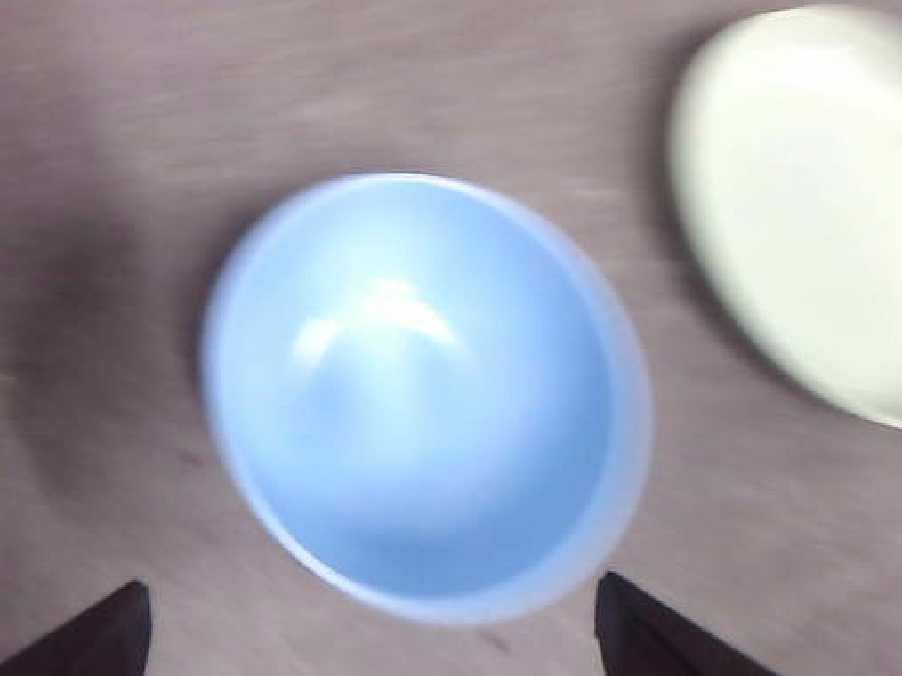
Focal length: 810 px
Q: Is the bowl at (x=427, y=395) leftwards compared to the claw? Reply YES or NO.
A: NO
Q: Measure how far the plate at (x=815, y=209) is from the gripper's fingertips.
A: 33.8 centimeters
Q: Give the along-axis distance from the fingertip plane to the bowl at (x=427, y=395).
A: 16.8 centimeters
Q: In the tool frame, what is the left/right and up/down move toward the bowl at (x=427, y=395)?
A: right: 1.8 centimeters, down: 2.7 centimeters
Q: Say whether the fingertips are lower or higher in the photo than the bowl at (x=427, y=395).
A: lower
